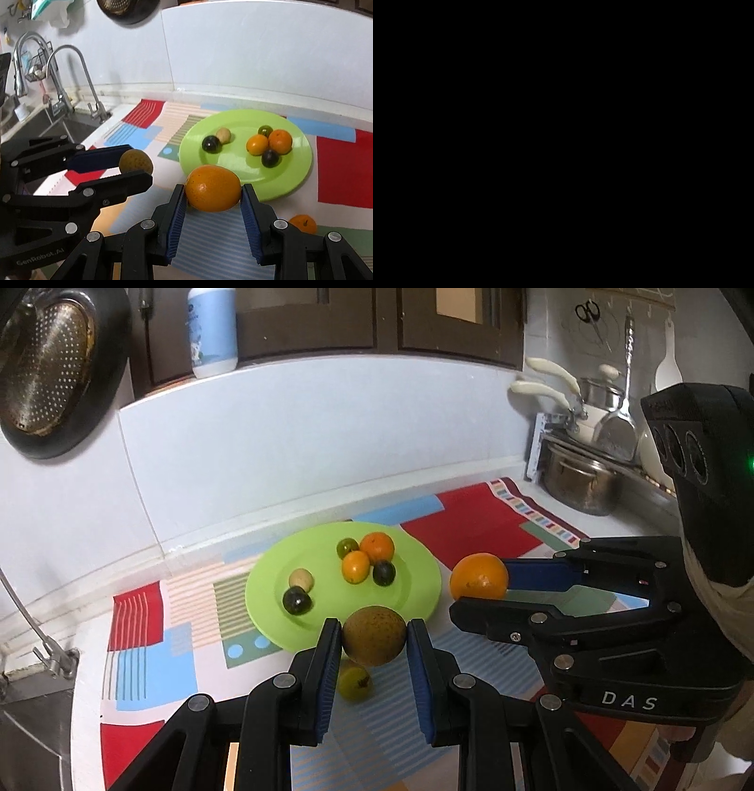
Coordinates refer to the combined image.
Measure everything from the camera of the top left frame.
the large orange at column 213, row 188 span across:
0.034 m
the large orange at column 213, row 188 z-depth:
0.102 m
